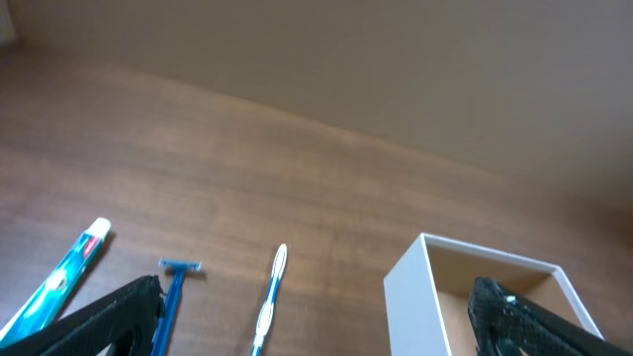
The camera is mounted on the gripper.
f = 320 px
Of the blue-and-white toothbrush at (264, 320) and the teal toothpaste tube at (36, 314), which do my fingertips lie closer to?
the blue-and-white toothbrush
